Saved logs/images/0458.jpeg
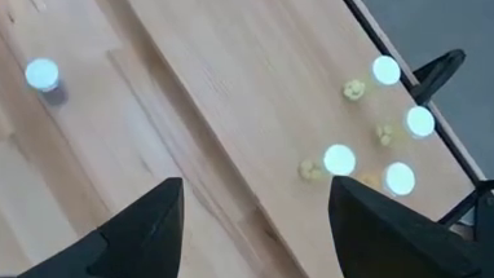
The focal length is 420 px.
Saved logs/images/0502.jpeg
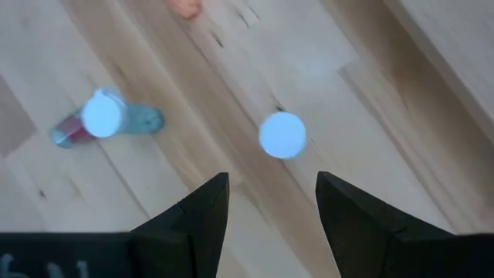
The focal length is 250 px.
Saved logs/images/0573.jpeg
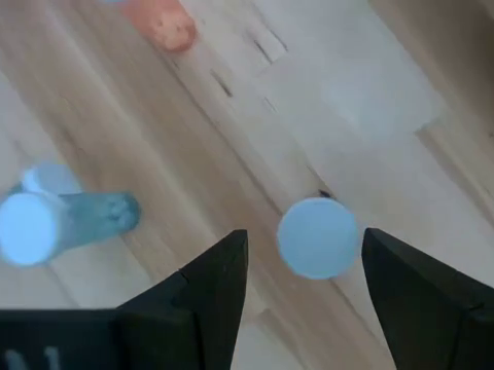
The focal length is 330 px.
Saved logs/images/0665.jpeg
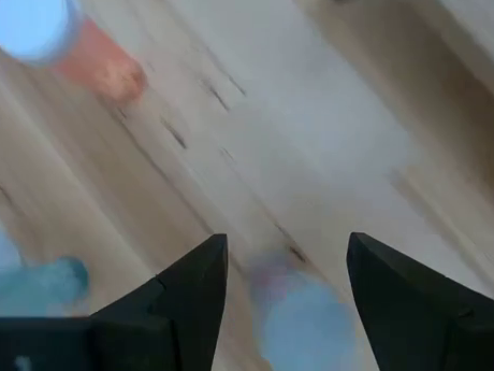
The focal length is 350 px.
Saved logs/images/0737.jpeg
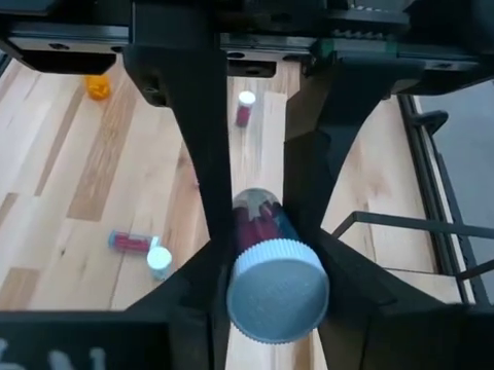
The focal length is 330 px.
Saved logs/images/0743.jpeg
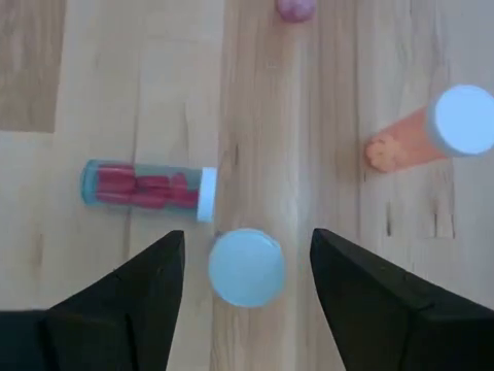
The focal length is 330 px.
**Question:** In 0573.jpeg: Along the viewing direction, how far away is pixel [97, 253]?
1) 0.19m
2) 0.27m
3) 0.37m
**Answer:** 1) 0.19m

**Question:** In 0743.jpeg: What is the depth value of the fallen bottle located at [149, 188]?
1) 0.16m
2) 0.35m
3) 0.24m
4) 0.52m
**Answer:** 1) 0.16m

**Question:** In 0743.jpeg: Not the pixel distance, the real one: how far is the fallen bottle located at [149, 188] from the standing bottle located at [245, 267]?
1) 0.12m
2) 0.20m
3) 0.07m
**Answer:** 3) 0.07m

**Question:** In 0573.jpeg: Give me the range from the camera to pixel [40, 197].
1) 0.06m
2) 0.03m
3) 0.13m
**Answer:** 3) 0.13m

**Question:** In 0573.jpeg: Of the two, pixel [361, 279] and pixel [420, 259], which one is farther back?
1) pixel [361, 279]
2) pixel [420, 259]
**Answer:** 1) pixel [361, 279]

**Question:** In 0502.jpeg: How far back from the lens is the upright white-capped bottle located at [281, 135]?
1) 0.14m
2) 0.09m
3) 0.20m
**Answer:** 1) 0.14m

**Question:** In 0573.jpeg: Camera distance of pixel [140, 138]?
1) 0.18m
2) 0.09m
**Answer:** 1) 0.18m

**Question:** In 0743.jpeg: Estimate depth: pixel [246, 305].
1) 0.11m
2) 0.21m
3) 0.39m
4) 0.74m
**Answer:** 1) 0.11m

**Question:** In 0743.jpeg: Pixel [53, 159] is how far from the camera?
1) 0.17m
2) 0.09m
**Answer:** 1) 0.17m

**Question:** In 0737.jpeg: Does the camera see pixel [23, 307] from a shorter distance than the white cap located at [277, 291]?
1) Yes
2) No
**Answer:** 2) No

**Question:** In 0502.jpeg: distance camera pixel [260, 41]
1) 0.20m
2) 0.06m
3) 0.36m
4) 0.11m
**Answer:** 1) 0.20m

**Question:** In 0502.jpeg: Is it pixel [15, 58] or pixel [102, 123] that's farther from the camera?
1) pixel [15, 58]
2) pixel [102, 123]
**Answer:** 1) pixel [15, 58]

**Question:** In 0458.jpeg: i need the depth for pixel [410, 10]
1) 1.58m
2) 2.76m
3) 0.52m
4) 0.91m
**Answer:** 1) 1.58m

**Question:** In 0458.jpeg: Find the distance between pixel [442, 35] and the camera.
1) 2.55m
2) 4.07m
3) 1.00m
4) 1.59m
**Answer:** 4) 1.59m

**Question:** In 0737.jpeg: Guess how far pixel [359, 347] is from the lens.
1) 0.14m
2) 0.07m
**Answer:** 2) 0.07m

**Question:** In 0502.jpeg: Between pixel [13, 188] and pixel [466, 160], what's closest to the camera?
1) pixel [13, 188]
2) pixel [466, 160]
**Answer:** 2) pixel [466, 160]

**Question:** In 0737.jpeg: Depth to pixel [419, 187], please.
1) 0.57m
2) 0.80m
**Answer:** 1) 0.57m

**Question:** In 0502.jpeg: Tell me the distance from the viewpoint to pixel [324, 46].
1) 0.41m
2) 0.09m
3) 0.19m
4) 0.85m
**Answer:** 3) 0.19m

